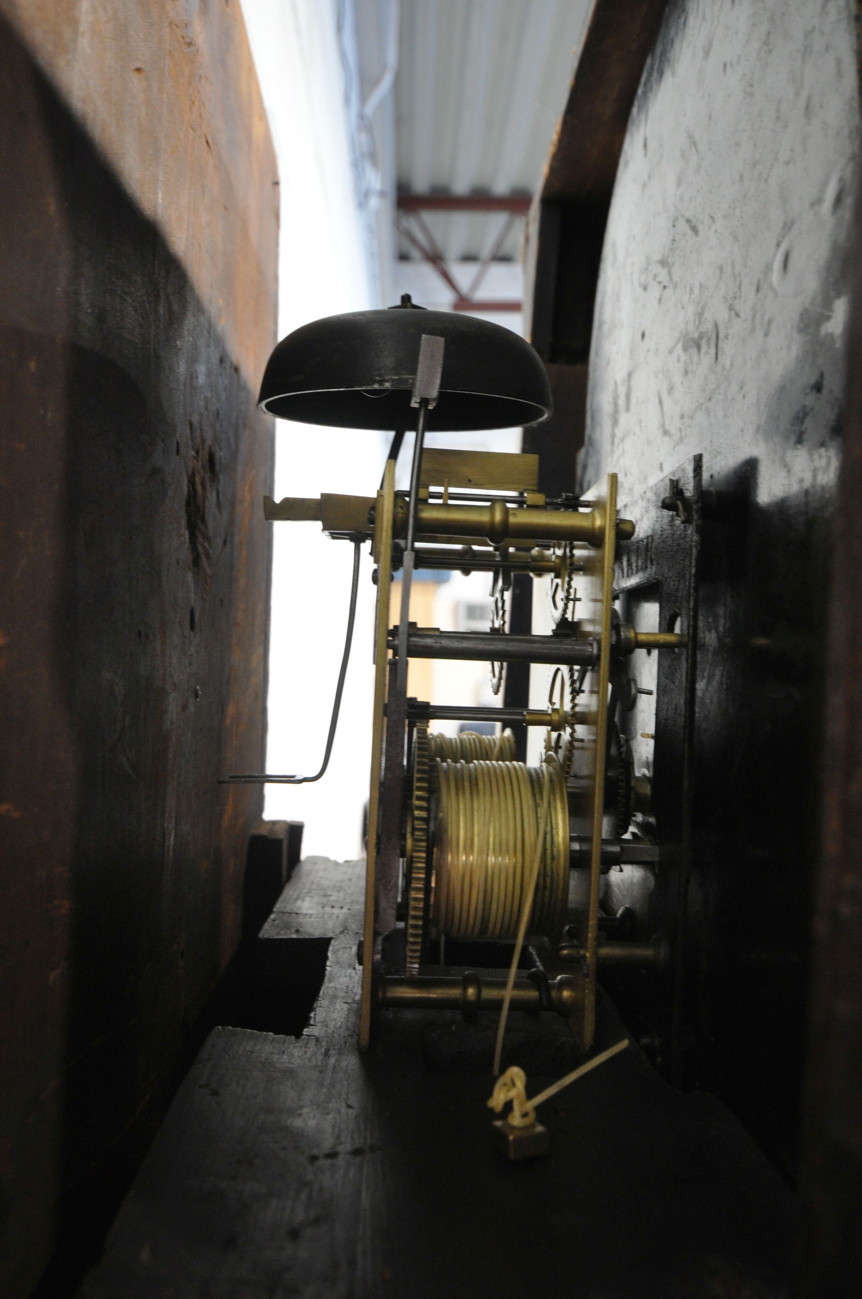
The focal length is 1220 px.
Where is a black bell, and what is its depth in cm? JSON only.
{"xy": [386, 373], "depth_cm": 36.4}
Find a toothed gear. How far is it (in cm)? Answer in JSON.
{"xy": [418, 850], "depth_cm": 33.4}
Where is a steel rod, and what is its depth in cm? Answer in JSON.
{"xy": [499, 647], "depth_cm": 34.1}
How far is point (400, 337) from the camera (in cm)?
36.5
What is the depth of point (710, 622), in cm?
35.1
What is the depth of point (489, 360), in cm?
37.4
